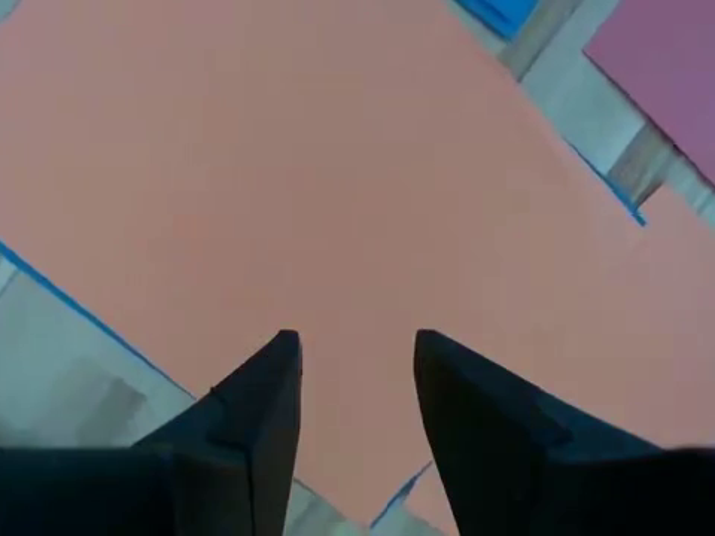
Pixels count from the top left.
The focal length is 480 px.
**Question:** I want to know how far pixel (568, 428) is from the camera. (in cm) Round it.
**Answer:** Approx. 7 cm

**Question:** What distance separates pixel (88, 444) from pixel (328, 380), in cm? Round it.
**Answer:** Approx. 13 cm

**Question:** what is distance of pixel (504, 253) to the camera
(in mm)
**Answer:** Approx. 269 mm

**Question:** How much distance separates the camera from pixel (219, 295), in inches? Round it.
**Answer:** Approx. 10 in

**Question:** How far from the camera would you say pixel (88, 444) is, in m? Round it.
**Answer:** Approx. 0.24 m

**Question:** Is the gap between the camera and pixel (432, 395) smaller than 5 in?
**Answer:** Yes

